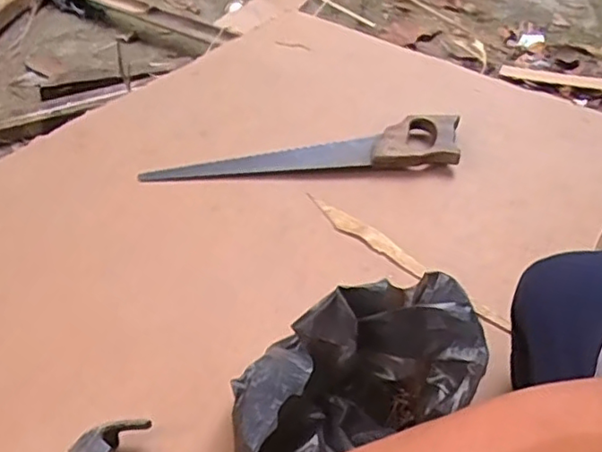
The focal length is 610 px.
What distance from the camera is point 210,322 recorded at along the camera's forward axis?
1.952 ft

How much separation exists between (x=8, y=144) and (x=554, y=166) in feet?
3.405

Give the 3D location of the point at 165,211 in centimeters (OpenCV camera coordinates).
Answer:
(-15.3, -1.6, 69.0)

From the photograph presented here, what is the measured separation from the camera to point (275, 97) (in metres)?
0.927

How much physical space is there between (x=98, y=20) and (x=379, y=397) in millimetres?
1517

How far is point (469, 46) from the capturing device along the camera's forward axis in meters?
1.728

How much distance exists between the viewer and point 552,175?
81.4cm

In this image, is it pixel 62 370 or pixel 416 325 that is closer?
pixel 416 325

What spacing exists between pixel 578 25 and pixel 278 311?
1.813 m

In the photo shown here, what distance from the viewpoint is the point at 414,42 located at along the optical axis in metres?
1.730

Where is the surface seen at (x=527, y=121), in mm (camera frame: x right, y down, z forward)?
(340, -157, 919)

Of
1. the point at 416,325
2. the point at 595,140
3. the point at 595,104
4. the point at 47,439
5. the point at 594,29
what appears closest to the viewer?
the point at 416,325

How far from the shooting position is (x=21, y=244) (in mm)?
640

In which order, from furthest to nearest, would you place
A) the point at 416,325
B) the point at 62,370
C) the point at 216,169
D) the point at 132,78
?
1. the point at 132,78
2. the point at 216,169
3. the point at 62,370
4. the point at 416,325

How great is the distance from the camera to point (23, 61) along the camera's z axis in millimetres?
1518

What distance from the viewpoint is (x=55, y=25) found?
5.521ft

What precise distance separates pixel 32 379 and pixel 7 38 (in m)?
1.313

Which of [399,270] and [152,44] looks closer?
[399,270]

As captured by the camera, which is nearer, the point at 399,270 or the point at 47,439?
the point at 47,439

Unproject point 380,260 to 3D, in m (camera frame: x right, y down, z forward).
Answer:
(0.086, 0.037, 0.667)

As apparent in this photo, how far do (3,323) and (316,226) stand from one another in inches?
13.04

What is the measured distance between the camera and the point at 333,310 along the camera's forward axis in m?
0.442

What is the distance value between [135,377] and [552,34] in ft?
5.906
